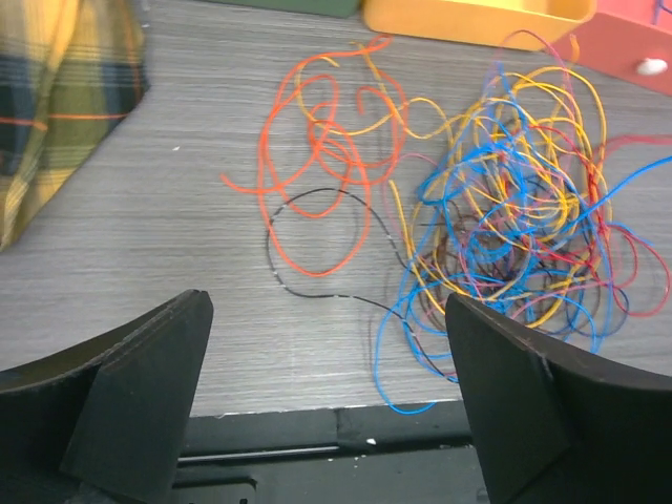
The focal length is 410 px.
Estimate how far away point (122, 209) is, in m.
0.322
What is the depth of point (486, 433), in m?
0.113
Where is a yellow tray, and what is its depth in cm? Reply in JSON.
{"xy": [475, 21], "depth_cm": 33.7}
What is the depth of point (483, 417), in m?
0.115
